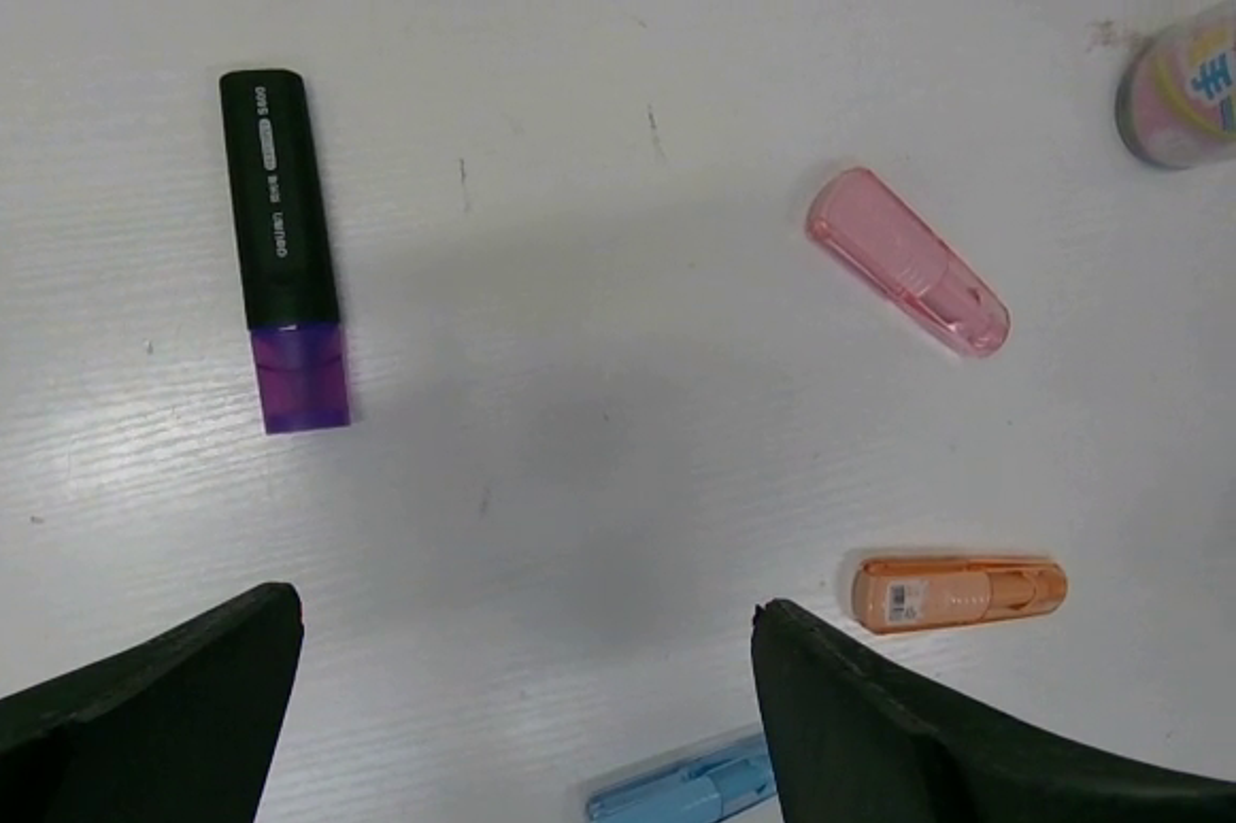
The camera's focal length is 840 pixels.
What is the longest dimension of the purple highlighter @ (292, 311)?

10.3 cm.

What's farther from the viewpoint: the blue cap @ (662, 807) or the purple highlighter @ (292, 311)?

The blue cap.

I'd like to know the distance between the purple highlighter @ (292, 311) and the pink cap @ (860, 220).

18.5 cm.

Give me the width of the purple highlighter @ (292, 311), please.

2.7 cm.

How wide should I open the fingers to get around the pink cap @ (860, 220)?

2.5 cm.

